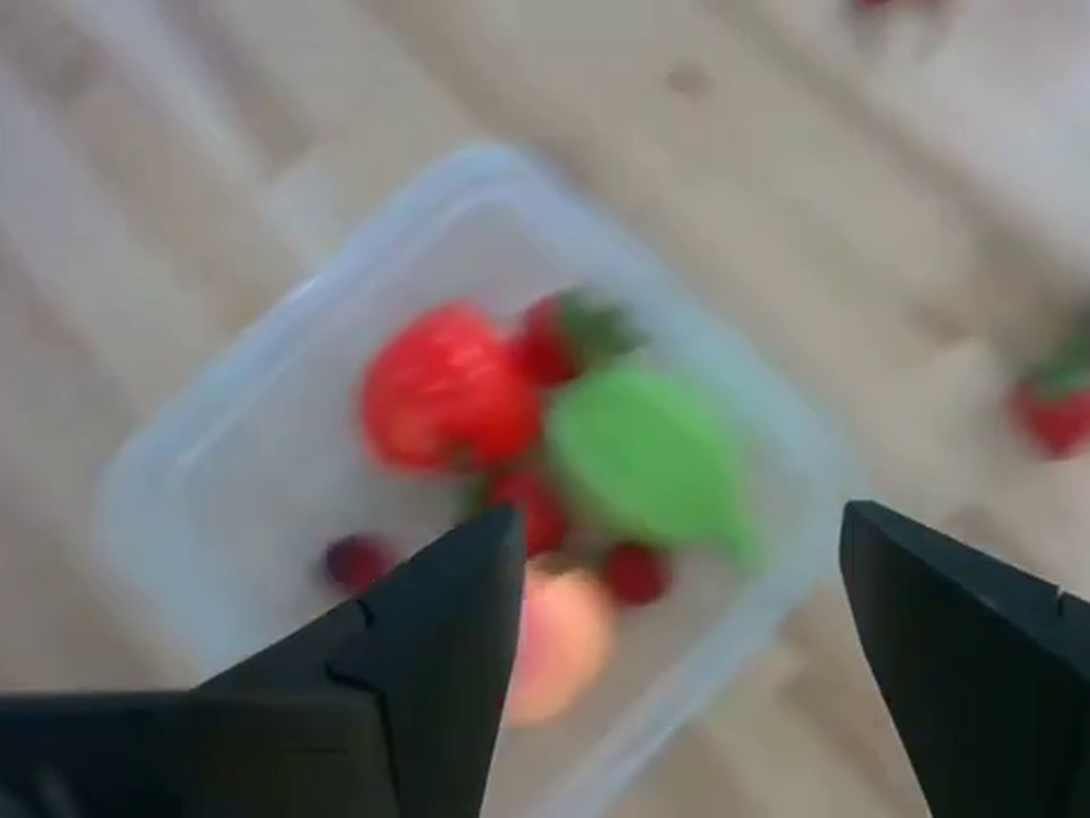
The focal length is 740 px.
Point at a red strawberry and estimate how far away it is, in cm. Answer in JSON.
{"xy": [639, 564], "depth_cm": 24.9}
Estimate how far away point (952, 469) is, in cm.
27.5
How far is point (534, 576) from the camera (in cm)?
23.6
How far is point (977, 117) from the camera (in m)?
0.302
